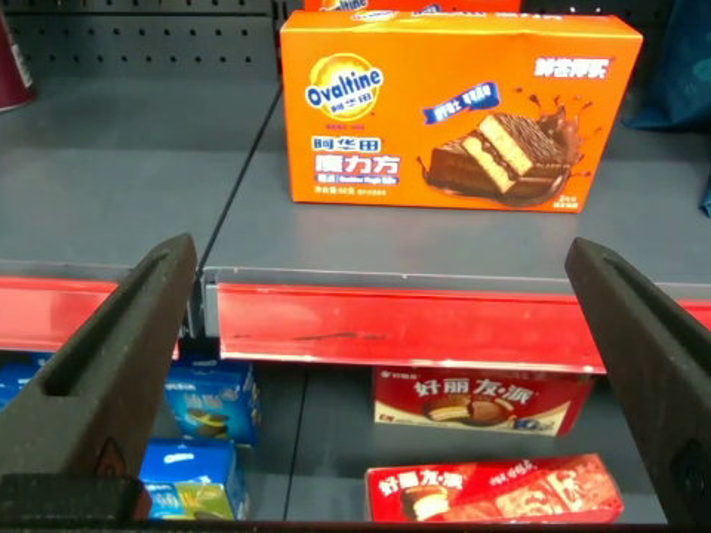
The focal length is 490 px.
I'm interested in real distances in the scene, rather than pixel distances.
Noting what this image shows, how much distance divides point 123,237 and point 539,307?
233 mm

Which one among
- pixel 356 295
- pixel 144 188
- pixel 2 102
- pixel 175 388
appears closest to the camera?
pixel 356 295

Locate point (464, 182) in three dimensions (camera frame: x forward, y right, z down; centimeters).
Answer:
(29.0, 6.5, -5.0)

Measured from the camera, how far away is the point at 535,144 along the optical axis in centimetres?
27.5

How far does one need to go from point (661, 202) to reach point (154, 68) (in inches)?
18.44

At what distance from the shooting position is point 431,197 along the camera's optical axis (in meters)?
0.297

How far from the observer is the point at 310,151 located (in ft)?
0.937

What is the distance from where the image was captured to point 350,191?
29.8 centimetres

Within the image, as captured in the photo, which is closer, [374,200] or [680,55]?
[374,200]

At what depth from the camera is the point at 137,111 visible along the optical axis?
1.380 feet

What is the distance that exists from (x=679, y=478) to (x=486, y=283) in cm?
17.5

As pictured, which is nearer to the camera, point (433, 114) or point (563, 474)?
point (433, 114)

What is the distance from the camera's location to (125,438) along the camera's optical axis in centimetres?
8.0

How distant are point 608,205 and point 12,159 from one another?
1.363 ft

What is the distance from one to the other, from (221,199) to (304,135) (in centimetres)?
7.0

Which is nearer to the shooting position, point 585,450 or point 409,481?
point 409,481

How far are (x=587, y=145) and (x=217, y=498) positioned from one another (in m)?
0.455

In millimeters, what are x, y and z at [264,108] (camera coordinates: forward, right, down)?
(427, -80, -139)

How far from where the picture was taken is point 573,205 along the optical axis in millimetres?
295

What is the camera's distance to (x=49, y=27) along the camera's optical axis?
0.469 metres

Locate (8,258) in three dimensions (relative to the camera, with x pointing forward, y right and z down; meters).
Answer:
(0.260, -0.189, -0.004)

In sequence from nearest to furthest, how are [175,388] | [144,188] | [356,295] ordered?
[356,295], [144,188], [175,388]

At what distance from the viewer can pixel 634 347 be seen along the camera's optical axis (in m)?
0.095
